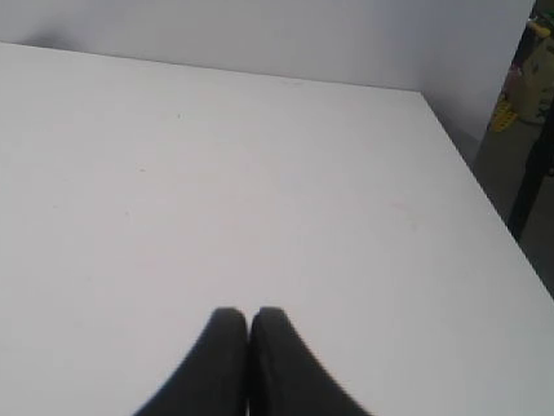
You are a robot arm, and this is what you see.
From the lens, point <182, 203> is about 48.6 centimeters away.
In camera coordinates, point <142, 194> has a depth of 48.8 centimeters.
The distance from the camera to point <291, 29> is 72.0 centimeters.
